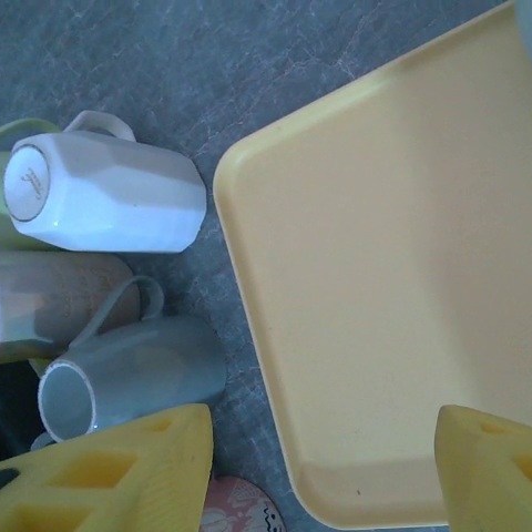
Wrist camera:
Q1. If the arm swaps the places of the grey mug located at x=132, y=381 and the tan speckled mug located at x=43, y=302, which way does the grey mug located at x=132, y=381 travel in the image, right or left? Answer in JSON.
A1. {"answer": "left"}

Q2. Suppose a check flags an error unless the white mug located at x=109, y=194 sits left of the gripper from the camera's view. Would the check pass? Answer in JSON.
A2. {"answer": "yes"}

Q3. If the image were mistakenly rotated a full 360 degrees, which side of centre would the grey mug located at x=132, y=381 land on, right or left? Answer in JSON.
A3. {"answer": "left"}

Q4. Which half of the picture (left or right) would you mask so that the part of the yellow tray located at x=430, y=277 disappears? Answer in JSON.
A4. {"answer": "right"}

